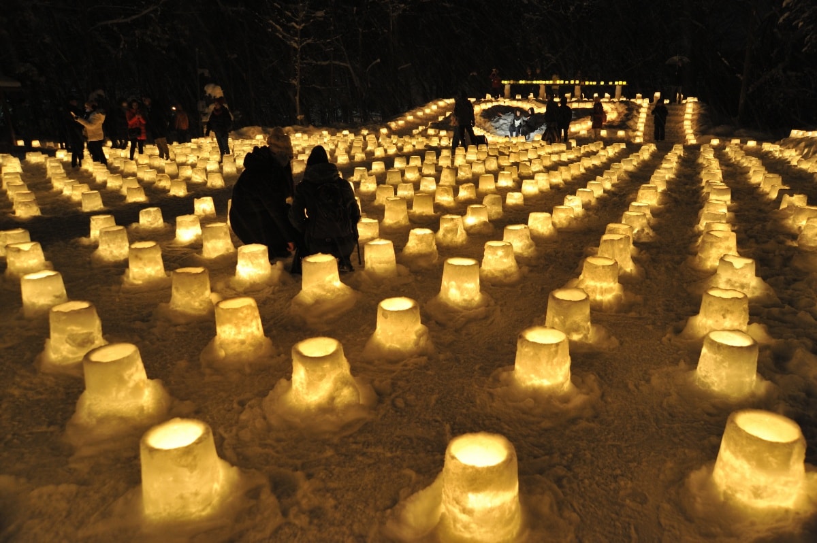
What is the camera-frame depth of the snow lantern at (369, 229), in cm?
664.8
